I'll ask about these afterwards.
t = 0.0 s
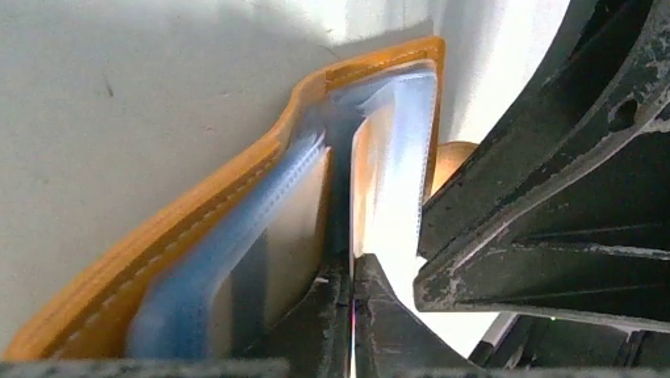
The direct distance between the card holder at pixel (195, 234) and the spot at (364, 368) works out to 2 inches.
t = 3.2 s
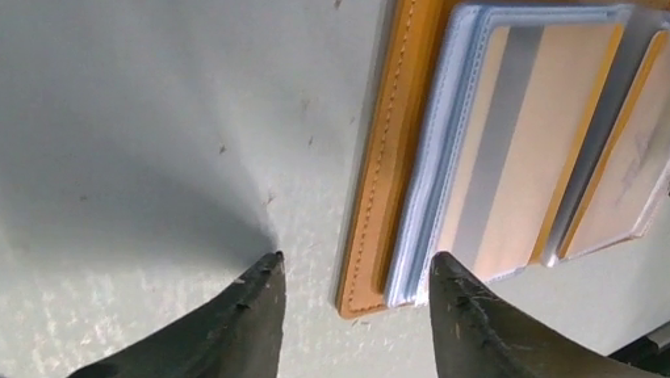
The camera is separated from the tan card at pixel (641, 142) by 8 inches.
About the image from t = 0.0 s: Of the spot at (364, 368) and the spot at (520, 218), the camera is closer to the spot at (364, 368).
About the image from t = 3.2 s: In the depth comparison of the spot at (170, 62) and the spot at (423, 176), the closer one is the spot at (170, 62).
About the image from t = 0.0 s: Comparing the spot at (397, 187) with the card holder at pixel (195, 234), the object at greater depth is the spot at (397, 187).
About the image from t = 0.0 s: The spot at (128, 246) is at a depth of 4 inches.
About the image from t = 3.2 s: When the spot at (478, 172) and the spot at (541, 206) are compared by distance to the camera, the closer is the spot at (478, 172).
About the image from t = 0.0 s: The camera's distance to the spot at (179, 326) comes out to 4 inches.
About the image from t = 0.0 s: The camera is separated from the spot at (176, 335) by 4 inches.
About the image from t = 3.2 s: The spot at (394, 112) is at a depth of 6 inches.
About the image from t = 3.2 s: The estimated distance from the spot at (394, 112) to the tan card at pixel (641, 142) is 4 inches.
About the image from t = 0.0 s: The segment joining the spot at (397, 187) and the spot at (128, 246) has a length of 4 inches.
